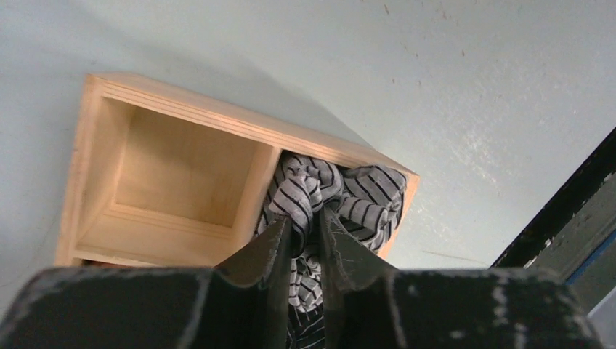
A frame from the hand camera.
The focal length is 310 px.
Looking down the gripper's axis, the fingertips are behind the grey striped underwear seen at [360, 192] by 0.6 centimeters.
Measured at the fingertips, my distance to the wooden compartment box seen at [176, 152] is 9.3 centimeters.
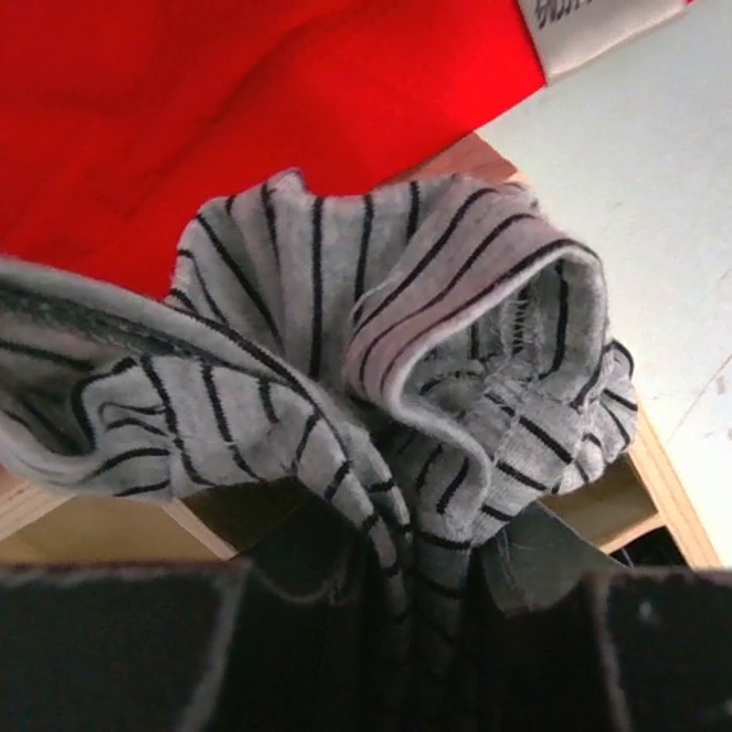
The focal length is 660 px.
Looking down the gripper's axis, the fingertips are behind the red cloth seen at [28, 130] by 3.2 centimeters.
